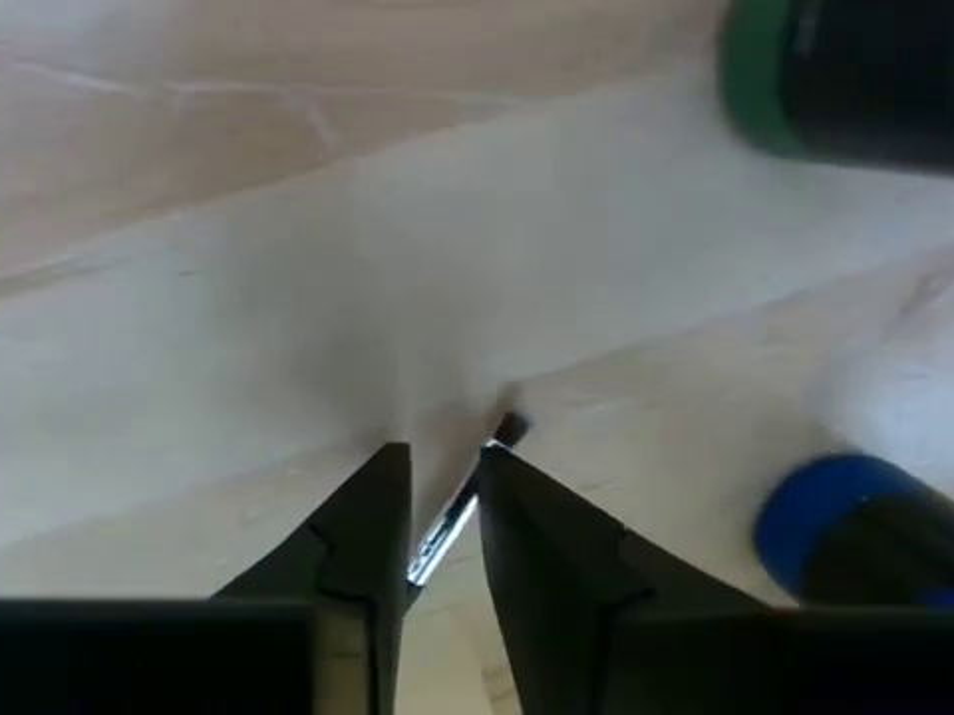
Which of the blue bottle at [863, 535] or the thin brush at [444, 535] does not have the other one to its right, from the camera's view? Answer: The blue bottle
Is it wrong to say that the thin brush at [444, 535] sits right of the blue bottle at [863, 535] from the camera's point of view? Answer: Yes
